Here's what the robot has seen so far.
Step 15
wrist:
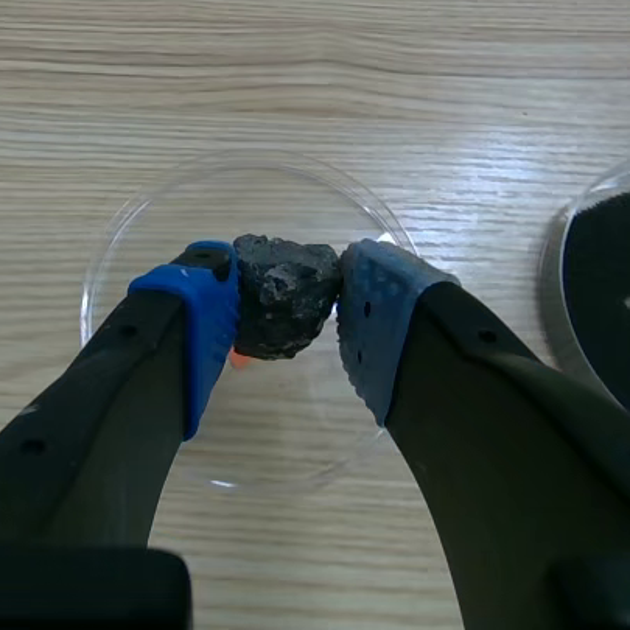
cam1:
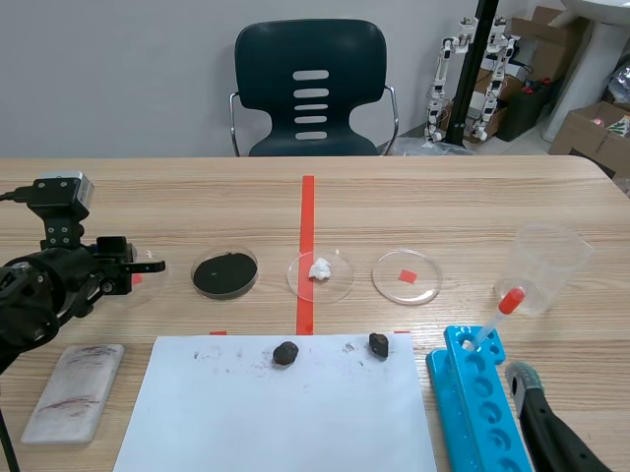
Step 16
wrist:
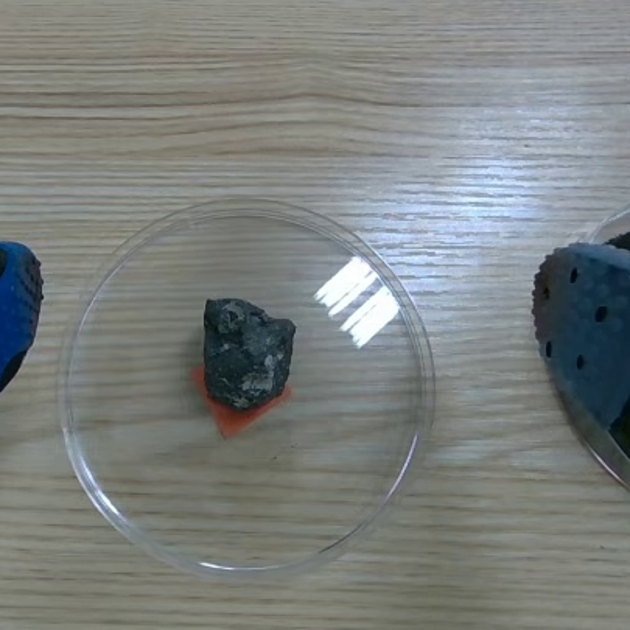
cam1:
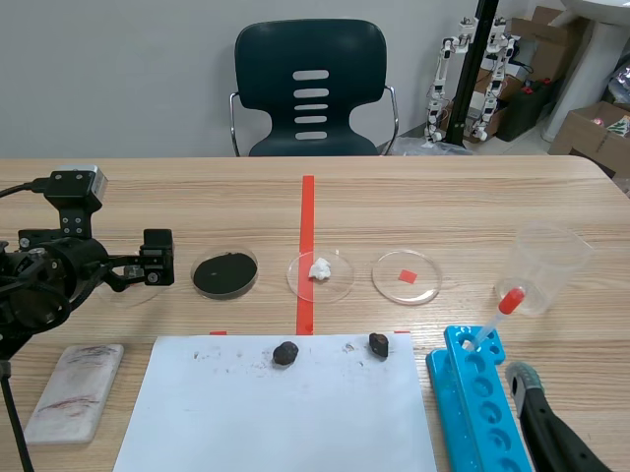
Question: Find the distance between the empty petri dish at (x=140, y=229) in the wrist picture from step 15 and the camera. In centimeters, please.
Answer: 18cm.

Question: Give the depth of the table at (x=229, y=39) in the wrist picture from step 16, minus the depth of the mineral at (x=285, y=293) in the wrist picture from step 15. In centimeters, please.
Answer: 5cm.

